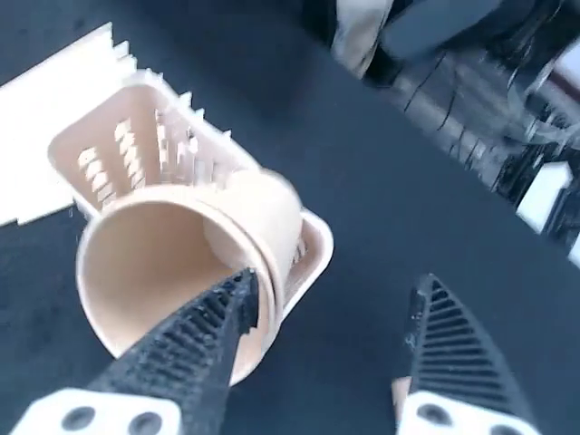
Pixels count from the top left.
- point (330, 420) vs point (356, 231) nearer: point (330, 420)
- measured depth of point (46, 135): 35.7 cm
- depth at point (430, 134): 44.4 cm
